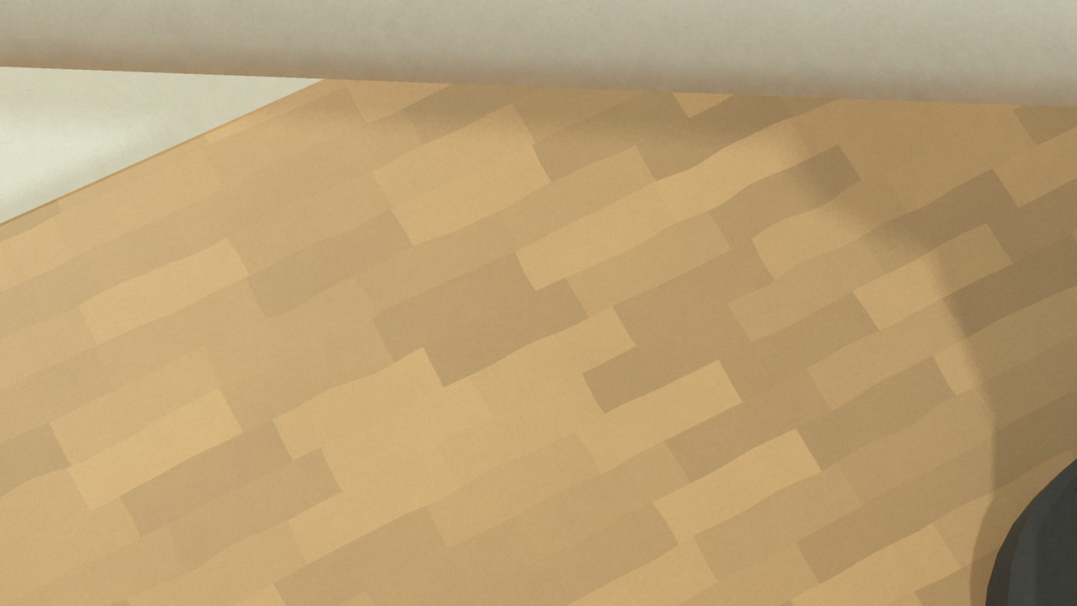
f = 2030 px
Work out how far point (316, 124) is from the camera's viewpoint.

approx. 681 millimeters

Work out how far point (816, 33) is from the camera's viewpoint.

approx. 255 millimeters

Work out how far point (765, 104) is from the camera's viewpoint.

approx. 694 millimeters

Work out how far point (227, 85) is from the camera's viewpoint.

approx. 1519 millimeters

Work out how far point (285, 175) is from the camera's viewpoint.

approx. 674 millimeters

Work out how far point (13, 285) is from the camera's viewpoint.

approx. 654 millimeters

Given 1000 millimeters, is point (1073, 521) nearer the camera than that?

yes

